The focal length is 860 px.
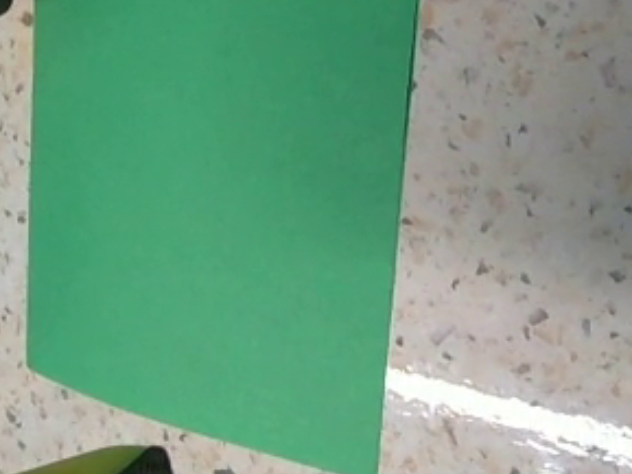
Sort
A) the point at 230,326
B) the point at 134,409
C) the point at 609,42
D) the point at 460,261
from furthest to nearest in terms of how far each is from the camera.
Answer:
the point at 134,409 → the point at 230,326 → the point at 460,261 → the point at 609,42

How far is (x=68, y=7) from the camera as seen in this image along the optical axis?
0.643ft

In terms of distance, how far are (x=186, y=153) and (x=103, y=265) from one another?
3.7 centimetres

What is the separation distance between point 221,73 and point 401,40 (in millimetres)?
42

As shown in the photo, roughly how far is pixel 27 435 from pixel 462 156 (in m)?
0.140

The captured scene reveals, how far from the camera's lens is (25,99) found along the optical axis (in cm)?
20.9

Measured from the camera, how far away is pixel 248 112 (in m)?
0.171

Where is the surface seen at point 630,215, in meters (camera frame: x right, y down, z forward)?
(0.049, -0.003, 0.129)

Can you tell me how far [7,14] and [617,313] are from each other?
15.5 centimetres

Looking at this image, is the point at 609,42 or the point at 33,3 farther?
the point at 33,3

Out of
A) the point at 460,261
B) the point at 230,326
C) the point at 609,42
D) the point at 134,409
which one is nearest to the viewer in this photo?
the point at 609,42

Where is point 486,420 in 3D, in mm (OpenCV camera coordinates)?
(30, 32, 151)

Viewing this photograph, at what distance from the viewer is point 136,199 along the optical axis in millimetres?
193

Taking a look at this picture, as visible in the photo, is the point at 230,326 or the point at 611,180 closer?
the point at 611,180

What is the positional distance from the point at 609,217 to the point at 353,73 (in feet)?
0.176

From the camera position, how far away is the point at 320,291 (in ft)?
0.551

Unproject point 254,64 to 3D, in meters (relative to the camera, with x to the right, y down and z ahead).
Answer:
(-0.012, -0.034, 0.168)

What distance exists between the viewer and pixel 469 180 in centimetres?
14.5

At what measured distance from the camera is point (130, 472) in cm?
8.8

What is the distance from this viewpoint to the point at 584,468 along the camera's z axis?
14.1 centimetres

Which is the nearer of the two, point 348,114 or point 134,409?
point 348,114

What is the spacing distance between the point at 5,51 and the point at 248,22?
0.073 meters

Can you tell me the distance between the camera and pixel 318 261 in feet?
0.547
